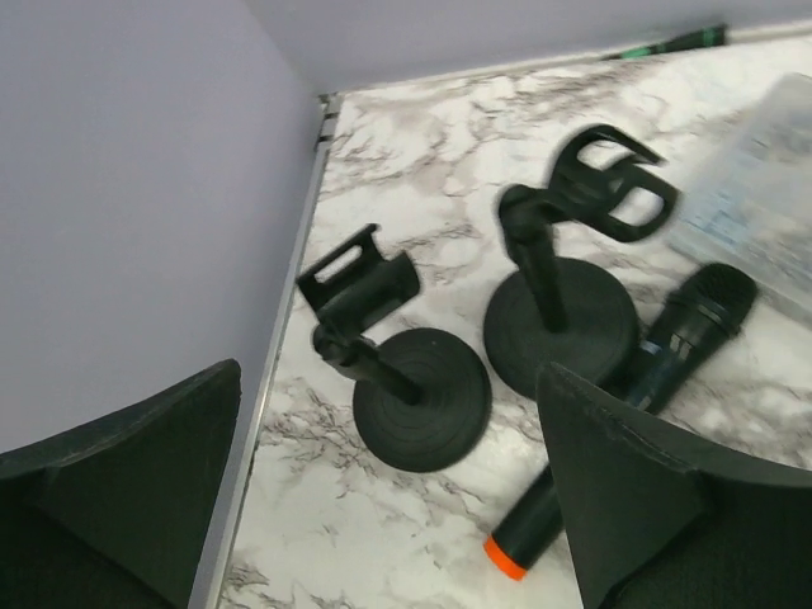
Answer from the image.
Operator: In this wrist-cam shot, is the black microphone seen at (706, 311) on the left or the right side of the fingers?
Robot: right
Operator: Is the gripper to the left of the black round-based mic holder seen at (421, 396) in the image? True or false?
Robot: true
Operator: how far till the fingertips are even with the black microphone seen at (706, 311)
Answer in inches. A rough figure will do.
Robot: 4 inches
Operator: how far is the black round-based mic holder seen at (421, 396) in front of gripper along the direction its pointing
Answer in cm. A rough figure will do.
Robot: 11 centimeters
